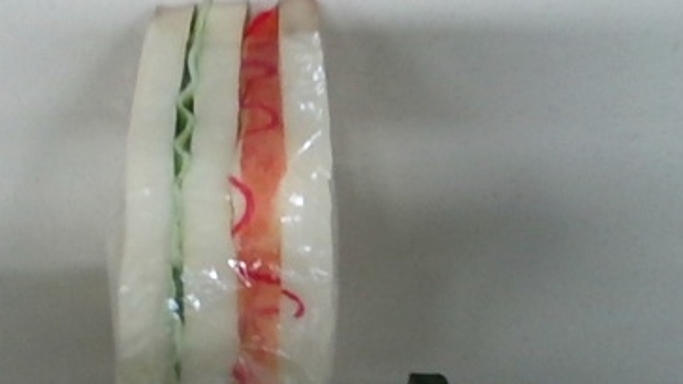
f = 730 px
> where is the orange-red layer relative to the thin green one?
The orange-red layer is to the right of the green one, with a white layer between them.
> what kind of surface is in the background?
It's a plain, light grey surface.
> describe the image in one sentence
A close-up of what looks like a sandwich in clear plastic wrap, with white layers and green and orange-red fillings, against a plain grey surface.
> Which direction along each gripper axis, and how far, to get the fingertips on the wrapped sandwich near x=230, y=309? In inches, please. Reply in plain English.
Should be 0.3 inches to the right, 0.9 inches up and 0.6 inches back.
